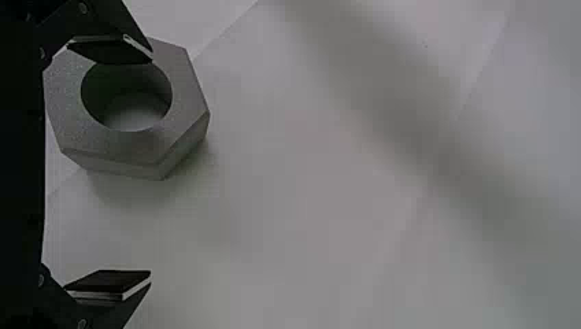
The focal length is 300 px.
Now find how far the point at [474, 102] is from the point at [167, 148]. Give it in millimeters. 366 mm.
I'm trying to tell which is farther from the camera, the point at [491, 76] or the point at [184, 251]. The point at [491, 76].
Given the point at [474, 102] and the point at [232, 103], return the one closer to the camera. The point at [232, 103].
Along the viewing direction, how far away is the point at [421, 315] (millimeters)? 269 mm.
The point at [167, 148] or the point at [396, 200], which one's closer? The point at [167, 148].
